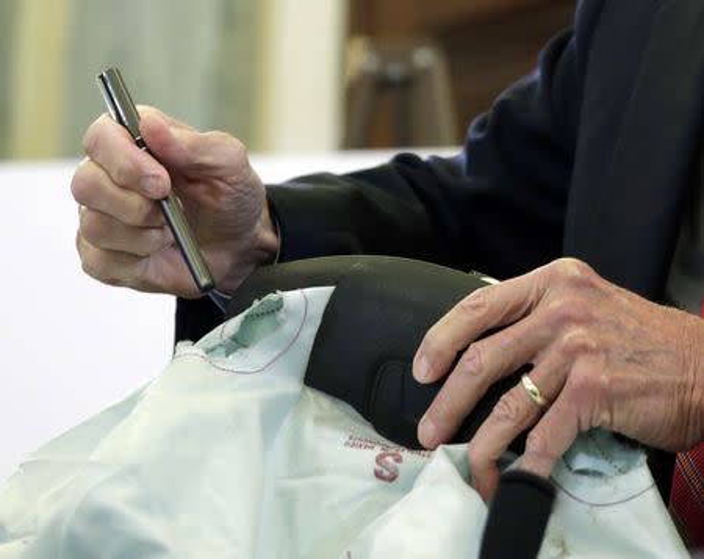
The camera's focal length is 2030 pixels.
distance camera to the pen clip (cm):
105.3
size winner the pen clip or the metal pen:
metal pen
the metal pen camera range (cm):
105.1
